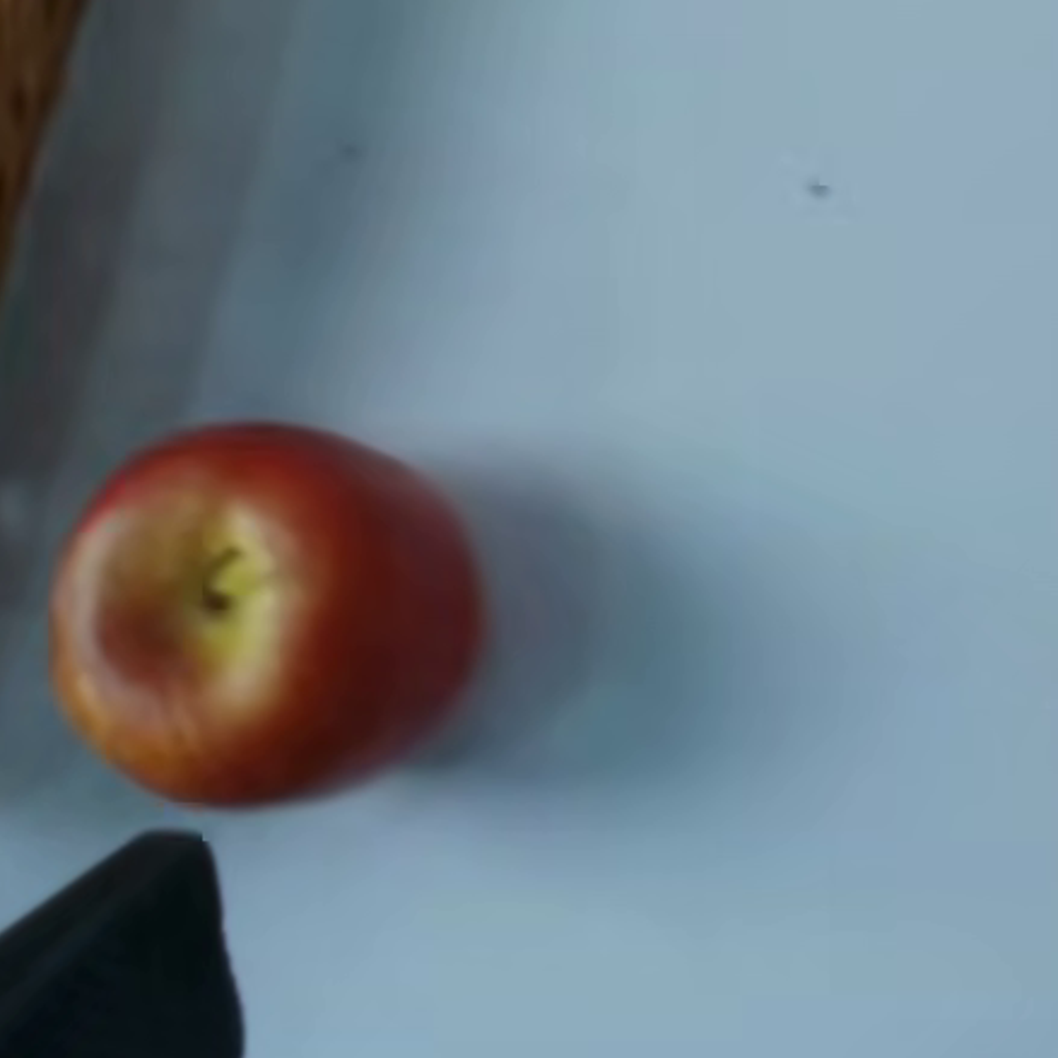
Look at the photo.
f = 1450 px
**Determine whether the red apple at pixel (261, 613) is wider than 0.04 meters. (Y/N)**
Y

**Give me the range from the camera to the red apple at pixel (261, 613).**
0.271 meters

